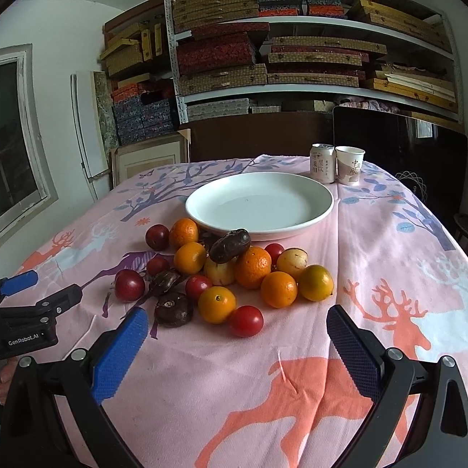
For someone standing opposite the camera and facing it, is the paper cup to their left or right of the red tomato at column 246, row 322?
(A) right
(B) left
(B) left
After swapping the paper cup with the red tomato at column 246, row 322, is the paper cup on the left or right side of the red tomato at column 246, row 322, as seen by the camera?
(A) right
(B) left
(B) left
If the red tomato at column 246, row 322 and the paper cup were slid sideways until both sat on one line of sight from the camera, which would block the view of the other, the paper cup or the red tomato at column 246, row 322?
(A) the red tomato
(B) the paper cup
(A) the red tomato
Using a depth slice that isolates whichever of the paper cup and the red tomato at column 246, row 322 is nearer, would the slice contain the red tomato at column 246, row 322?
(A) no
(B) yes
(B) yes
